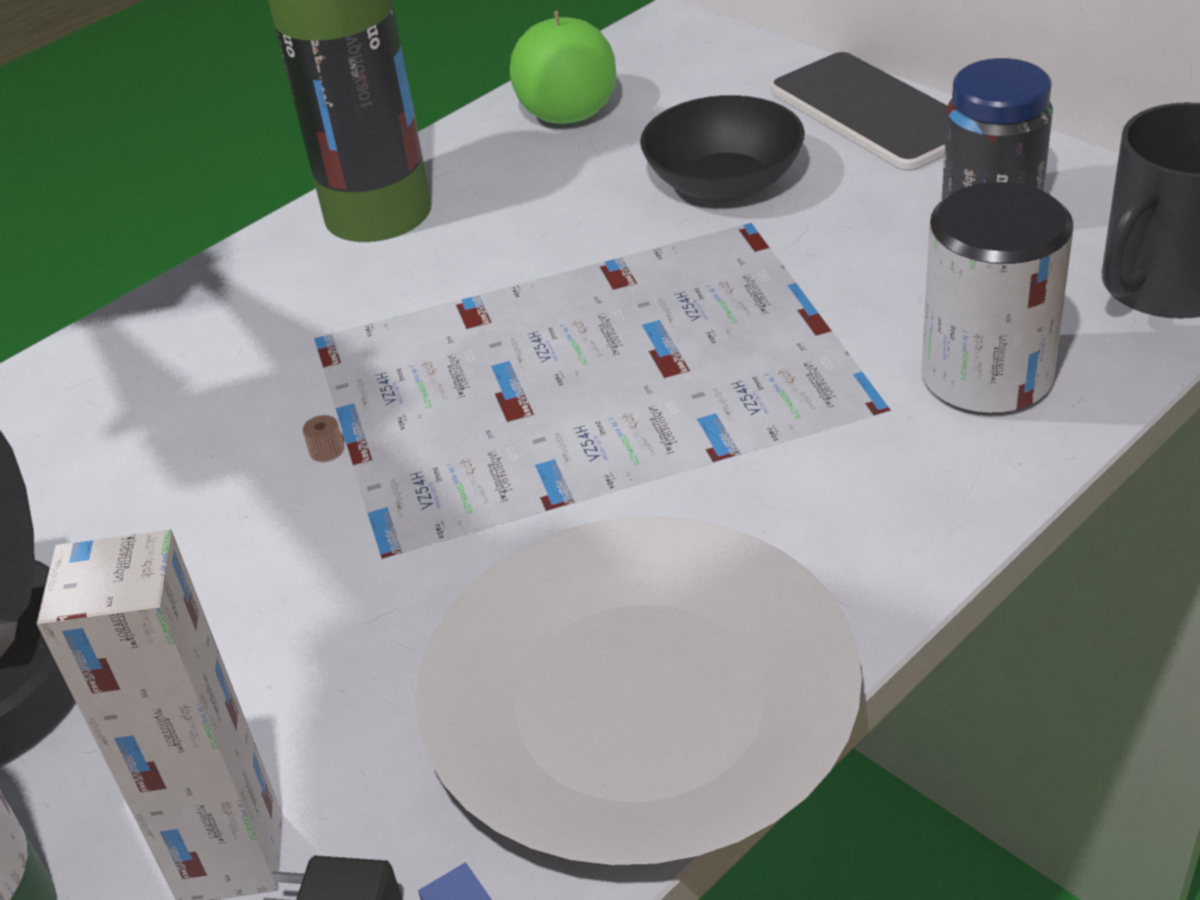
Between the plate at (638, 690) and the jar at (997, 125), how far is it?
43.4 cm
What's the depth to the surface at (665, 11)?
126.9 cm
Let me know the depth of the jar at (997, 125).
94.2 cm
Along the camera's depth axis, how much farther is the bowl at (722, 145) than the box at (163, 712)?
49.8 cm
what depth is the plate at (638, 690) at
73.9 cm
I'm checking: the surface at (844, 391) further than 70 cm from the camera?
yes
